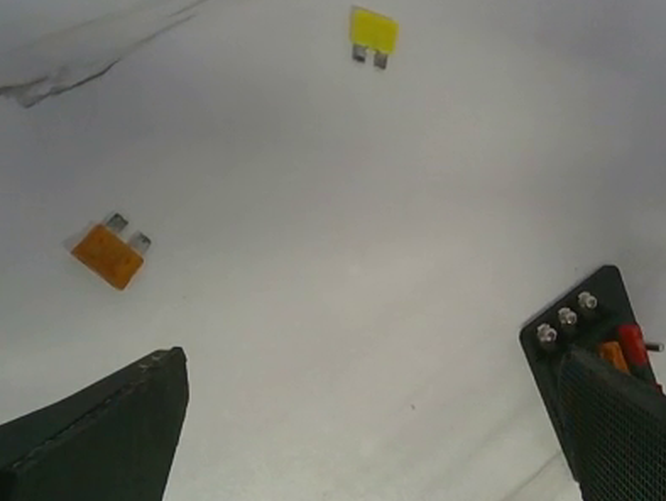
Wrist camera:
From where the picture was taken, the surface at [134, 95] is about 21.8 centimeters away.
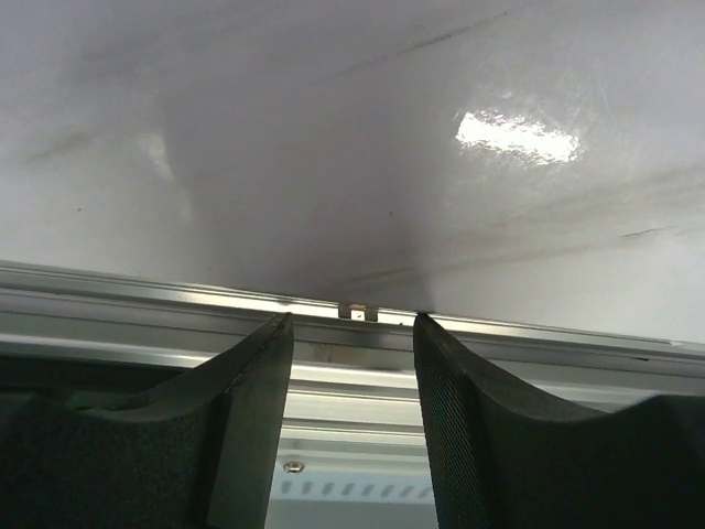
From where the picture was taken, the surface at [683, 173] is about 10.1 centimeters away.
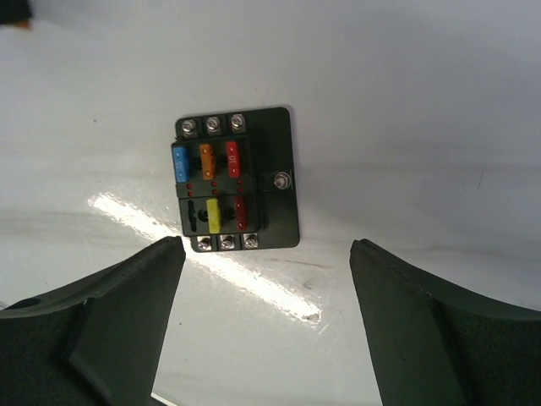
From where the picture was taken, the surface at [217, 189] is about 18.8 centimeters away.
